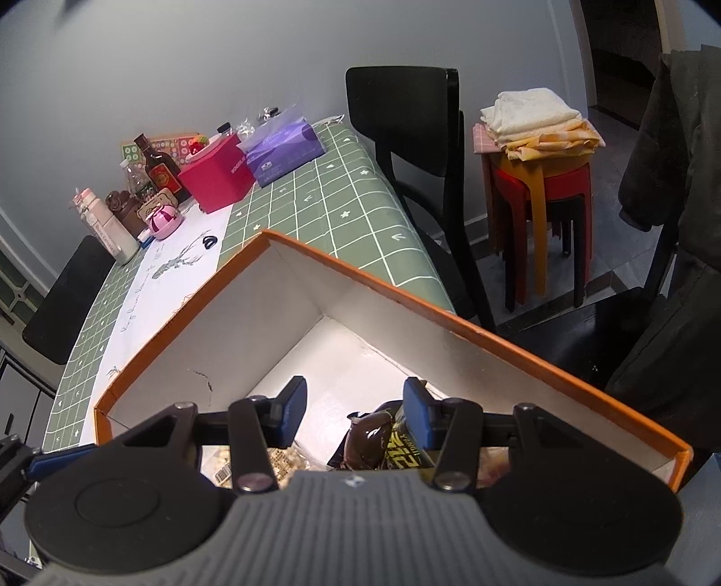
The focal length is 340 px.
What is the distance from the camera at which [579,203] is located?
0.714m

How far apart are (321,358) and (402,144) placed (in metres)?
0.440

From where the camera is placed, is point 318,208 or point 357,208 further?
point 318,208

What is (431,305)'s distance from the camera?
14.6cm

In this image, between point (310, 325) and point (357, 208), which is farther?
point (357, 208)

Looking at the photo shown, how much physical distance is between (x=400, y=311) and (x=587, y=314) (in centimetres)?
54.9

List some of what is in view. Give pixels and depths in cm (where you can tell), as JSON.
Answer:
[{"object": "black chair", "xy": [406, 149], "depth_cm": 55.6}, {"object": "dark pack", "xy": [383, 440]}]

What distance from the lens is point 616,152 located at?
135.6cm

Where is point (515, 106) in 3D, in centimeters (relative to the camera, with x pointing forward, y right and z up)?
(66.4, 39.3, 48.9)

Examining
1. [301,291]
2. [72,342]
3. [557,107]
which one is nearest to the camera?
[301,291]

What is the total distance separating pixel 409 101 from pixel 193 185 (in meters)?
0.464

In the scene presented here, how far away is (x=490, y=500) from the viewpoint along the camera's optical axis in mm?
49

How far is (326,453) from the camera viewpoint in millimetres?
241

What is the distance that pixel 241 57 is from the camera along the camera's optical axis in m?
0.672

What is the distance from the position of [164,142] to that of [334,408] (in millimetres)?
928

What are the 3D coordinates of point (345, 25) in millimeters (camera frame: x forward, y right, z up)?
(658, -29, 724)

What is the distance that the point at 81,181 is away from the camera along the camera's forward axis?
77.3 centimetres

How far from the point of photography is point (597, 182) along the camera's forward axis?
126.9cm
